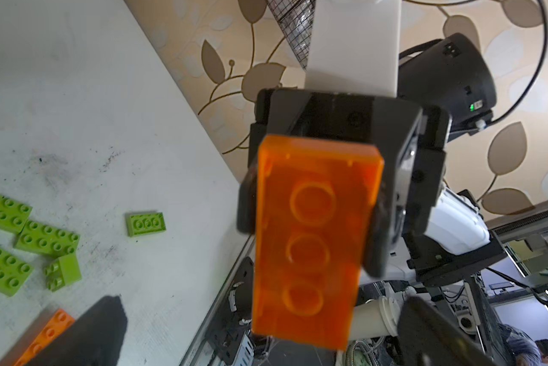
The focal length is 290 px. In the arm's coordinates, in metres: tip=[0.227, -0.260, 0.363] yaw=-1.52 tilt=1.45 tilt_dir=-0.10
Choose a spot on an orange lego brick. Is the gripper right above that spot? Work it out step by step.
Orange lego brick: pixel (311, 273)
Where the gripper would land: (262, 311)
Offset right in the image ~ -0.006 m (as if seen from straight overhead; perspective puts the point's pixel right of the landing spot)
Offset up in the image ~ 0.001 m
Image right, in the arm's axes = (cos(yaw), sin(yaw)) = (cos(-1.52), sin(-1.52)) = (0.051, -0.999)
Image up, in the arm's axes = (-sin(yaw), cos(yaw)) = (0.999, 0.051)
Move = offset right * image right + offset up * image up = -0.006 * (0.051, -0.999) + 0.001 * (0.999, 0.051) = (0.001, 0.006) m
Target = tip + move = (0.227, -0.260) + (0.001, 0.006) = (0.228, -0.254) m
Distance to move = sqrt(0.001**2 + 0.006**2) = 0.006 m
Lined up (within 0.02 m)? 0.006 < 0.02, so yes
